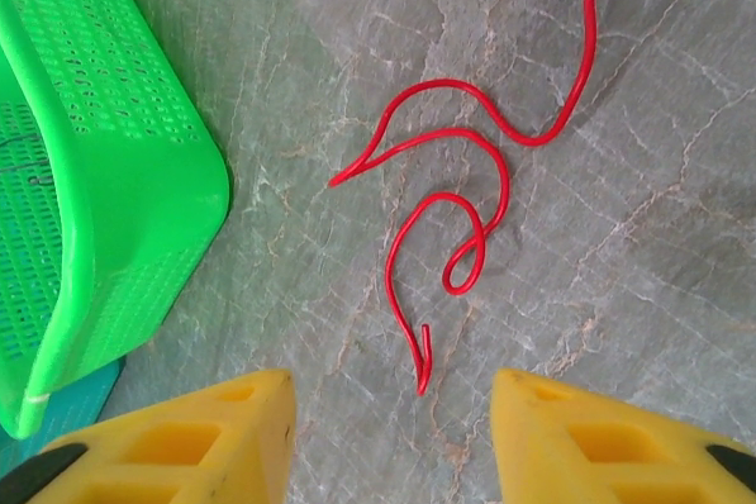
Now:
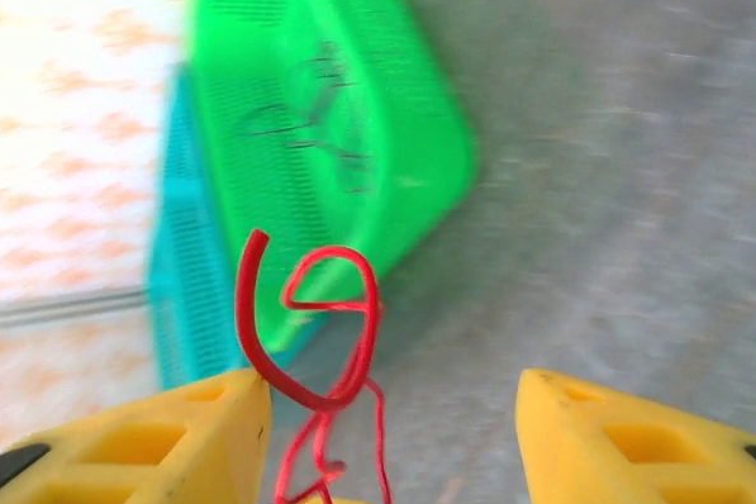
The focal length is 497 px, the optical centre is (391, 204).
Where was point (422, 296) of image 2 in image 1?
[201, 339]
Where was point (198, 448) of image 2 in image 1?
on the gripper
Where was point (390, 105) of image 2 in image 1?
[86, 131]
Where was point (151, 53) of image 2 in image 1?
out of view
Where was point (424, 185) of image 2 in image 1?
[155, 219]
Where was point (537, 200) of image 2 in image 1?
[291, 222]
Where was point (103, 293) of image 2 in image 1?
out of view
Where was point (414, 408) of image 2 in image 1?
hidden
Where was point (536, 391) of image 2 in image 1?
on the gripper
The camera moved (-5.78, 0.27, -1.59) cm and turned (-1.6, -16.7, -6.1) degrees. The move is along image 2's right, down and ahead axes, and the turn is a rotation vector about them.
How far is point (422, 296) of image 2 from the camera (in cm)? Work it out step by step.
Match in image 1: (201, 339)
Lens distortion: small
Corrected for the turn = (201, 339) rotated by (1.6, 16.7, 6.1) degrees = (343, 304)
Parallax in x = 343 − 422 = -79 px
Pixels from centre = 343 − 391 = -48 px
Depth = (focal length × move right − pixels from centre × move ahead) ÷ parallax = (497 × (-5.78) − (-48) × (-1.59)) ÷ (-79) = (-2872.66 − 76.32) ÷ (-79) = -2948.98 ÷ (-79) = 37.3 cm
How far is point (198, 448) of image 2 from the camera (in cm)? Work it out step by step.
Match in image 1: it moves with the camera, so can't triangulate
Depth by eye ≈ 6.3 cm
